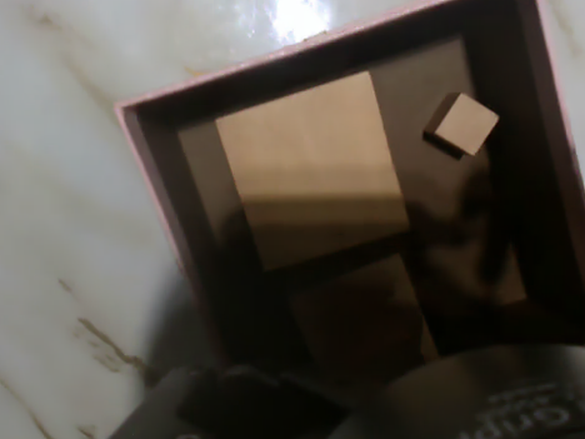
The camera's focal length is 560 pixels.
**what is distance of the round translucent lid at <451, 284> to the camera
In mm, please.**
Not found.

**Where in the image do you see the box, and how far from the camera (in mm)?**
<165, 200>, 207 mm

